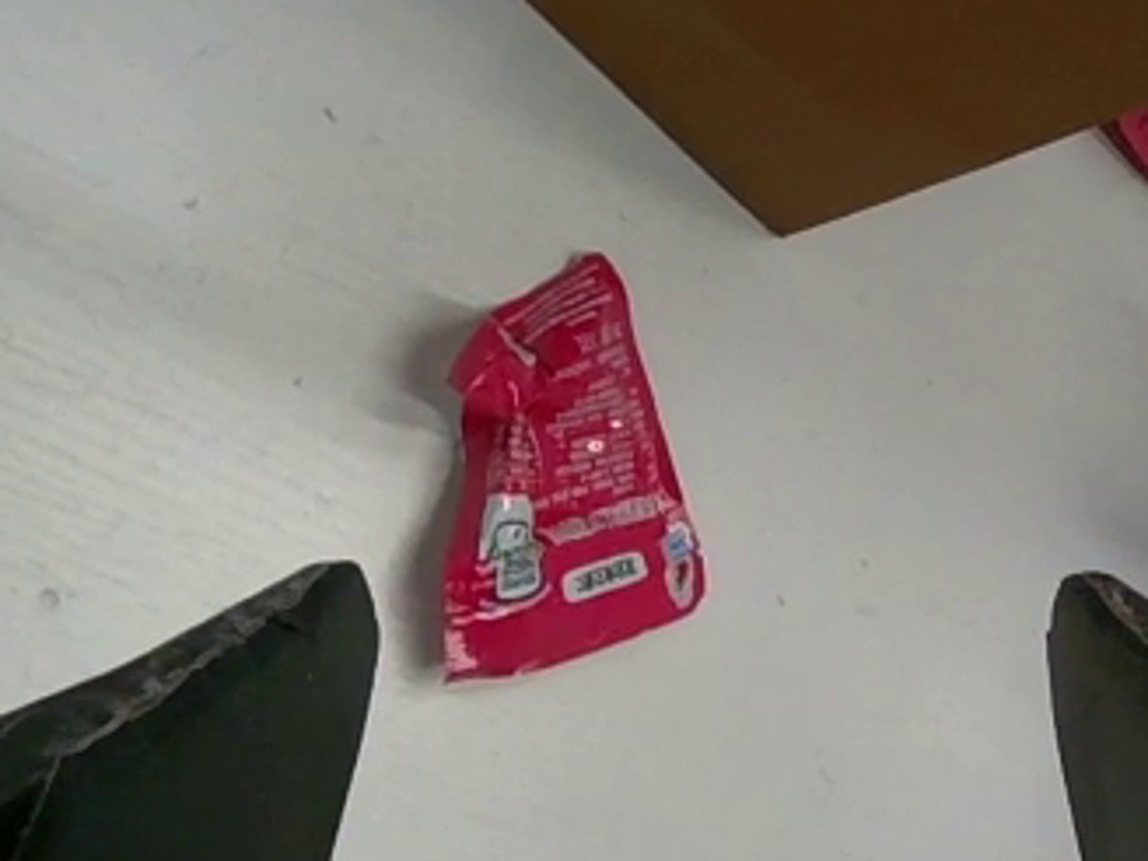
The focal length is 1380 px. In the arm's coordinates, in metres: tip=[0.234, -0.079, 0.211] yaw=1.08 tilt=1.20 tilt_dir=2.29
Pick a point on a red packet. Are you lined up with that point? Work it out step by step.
Red packet: at (575, 554)
Spot straight below the gripper: (116, 638)
Offset right in the image ≈ 0.106 m
Offset up in the image ≈ 0.024 m
Image right, in the arm's axes = (cos(yaw), sin(yaw)) = (cos(1.08), sin(1.08)) = (0.471, 0.882)
Image up, in the arm's axes = (-sin(yaw), cos(yaw)) = (-0.882, 0.471)
Move = offset right · image right + offset up · image up = 0.106 · (0.471, 0.882) + 0.024 · (-0.882, 0.471) = (0.029, 0.105) m
New position = tip + move = (0.234, -0.079) + (0.029, 0.105) = (0.263, 0.026) m
Length of the move = √(0.029² + 0.105²) = 0.109 m
Lined up (within 0.02 m)? 0.109 ≥ 0.02, so no
